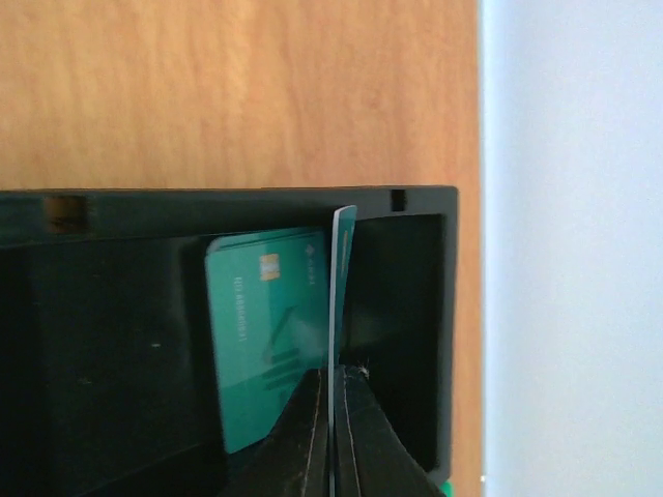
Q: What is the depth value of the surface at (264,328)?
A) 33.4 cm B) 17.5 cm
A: B
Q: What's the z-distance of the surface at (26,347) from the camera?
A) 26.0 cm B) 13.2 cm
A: B
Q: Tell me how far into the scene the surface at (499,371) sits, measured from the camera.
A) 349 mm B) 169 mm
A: A
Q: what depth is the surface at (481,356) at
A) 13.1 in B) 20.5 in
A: A
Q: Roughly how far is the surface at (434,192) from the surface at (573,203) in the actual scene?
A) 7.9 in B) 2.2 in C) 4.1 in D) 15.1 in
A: A
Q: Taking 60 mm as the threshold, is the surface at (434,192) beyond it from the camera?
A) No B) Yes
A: B
